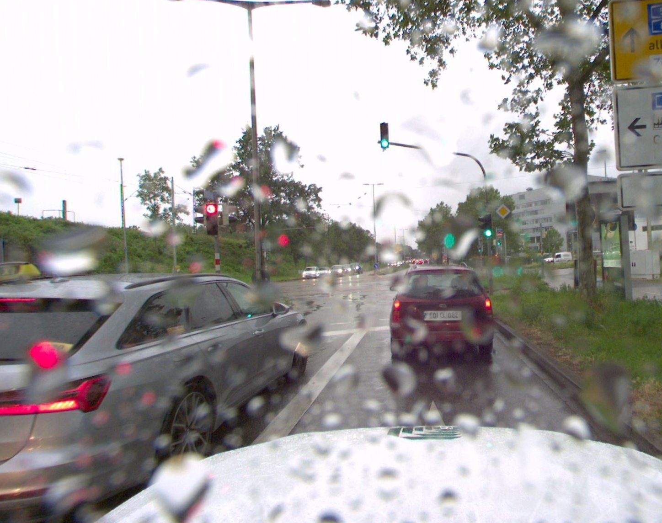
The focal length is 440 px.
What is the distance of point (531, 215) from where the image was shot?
244 inches

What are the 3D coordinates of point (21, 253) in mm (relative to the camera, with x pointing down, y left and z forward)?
(-537, 20536, 35348)

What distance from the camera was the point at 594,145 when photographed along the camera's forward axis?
570 centimetres

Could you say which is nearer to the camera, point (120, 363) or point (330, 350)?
point (120, 363)

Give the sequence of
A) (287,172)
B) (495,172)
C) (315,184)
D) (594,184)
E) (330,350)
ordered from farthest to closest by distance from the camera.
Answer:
(287,172) > (315,184) > (495,172) > (330,350) > (594,184)

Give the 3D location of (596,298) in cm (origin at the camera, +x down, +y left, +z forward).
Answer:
(79, -571, 861)

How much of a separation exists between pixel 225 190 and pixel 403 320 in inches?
2220

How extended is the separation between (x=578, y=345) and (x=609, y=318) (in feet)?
7.98

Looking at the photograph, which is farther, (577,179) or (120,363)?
(577,179)

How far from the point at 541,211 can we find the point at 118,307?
5483mm

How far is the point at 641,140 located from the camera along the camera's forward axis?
5402mm

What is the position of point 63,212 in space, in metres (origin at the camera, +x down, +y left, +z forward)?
(-4.46, 23.57, 46.17)

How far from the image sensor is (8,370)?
2667 millimetres

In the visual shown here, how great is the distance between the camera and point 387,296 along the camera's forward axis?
6.51 meters

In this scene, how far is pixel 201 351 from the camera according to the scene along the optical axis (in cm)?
363

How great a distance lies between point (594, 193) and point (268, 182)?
5813 centimetres

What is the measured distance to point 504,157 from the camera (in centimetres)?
961

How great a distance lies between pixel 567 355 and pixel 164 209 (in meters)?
49.0

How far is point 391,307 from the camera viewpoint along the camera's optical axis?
6506mm

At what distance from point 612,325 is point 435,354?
357 centimetres

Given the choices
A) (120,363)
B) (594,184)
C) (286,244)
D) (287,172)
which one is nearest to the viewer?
(120,363)

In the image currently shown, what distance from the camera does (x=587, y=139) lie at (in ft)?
18.8

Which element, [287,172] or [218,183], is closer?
[218,183]
